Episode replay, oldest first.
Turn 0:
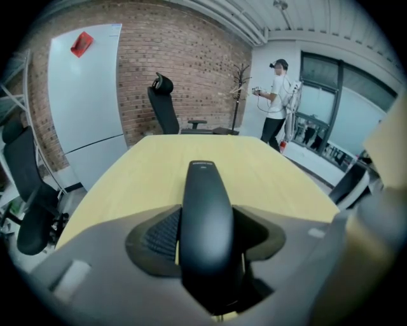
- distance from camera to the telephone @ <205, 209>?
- About 3.3 in
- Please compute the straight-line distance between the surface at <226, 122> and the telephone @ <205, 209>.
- About 87.5 in
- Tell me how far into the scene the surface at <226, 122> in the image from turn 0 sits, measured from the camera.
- About 81.4 in
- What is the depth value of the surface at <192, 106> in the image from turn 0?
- About 54.6 in
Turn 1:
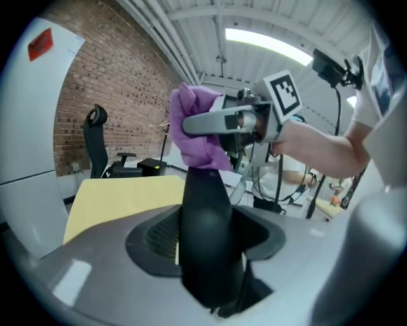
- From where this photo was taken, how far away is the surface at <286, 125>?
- About 4.5 in
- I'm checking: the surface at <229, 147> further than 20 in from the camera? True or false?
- False
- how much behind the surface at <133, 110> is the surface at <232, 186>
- About 62.5 in
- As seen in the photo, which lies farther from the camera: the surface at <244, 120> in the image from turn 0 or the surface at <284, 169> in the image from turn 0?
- The surface at <244, 120> in the image from turn 0
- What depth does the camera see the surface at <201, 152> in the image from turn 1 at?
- About 5.2 in
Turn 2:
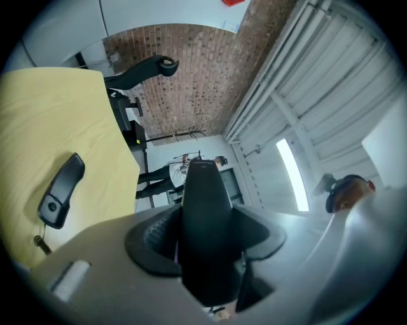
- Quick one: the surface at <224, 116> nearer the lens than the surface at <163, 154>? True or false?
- True
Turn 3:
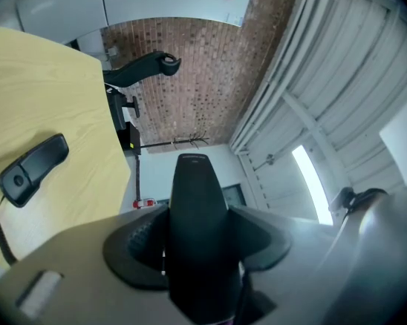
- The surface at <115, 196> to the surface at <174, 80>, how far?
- About 55.8 in
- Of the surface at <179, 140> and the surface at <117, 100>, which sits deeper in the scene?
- The surface at <179, 140>
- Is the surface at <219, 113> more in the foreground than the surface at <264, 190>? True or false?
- True
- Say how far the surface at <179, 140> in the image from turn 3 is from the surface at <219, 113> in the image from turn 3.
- About 40.5 in
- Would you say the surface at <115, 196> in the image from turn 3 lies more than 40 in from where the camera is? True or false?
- False
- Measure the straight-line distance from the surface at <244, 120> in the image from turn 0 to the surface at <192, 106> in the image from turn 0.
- About 63.7 in
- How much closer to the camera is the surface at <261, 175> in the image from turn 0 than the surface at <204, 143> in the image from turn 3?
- 101.4 in
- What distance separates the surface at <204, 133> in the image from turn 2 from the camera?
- About 106.9 in
